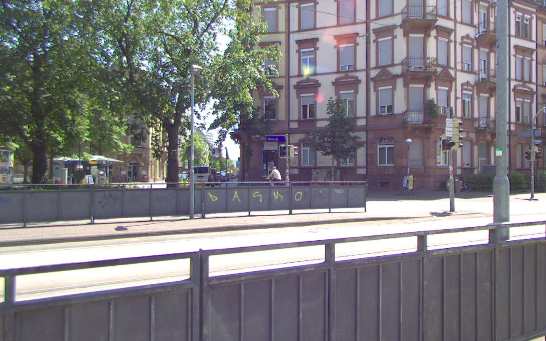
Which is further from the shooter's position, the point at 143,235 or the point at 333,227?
the point at 333,227

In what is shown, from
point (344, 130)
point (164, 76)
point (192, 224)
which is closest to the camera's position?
point (192, 224)

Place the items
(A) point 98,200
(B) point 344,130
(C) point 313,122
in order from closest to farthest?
(A) point 98,200, (B) point 344,130, (C) point 313,122

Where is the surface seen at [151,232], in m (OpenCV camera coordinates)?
(-2.71, 1.34, 9.38)

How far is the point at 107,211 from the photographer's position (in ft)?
35.6

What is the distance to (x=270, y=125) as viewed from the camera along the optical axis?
34.4 m

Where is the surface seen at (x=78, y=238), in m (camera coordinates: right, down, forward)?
(-3.99, 1.35, 8.72)

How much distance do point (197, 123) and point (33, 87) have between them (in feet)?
22.6

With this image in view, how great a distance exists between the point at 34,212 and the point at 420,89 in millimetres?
26534

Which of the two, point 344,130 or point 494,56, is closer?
point 494,56

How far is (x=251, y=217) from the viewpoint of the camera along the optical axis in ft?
35.9

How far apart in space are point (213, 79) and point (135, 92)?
11.7ft

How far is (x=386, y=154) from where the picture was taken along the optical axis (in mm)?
30962

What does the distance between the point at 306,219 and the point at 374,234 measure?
2496 mm

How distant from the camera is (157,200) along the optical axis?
11418mm

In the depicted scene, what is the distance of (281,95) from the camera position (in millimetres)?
34310

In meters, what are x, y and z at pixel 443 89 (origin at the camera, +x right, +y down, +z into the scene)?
(13.02, -5.99, 30.55)

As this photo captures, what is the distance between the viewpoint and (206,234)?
9.49 m

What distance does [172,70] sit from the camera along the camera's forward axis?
2087cm

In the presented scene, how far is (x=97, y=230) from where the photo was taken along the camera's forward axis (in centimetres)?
892

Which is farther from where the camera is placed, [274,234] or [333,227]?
[333,227]

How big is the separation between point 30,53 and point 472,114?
3019 centimetres

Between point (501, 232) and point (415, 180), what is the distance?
20684 mm
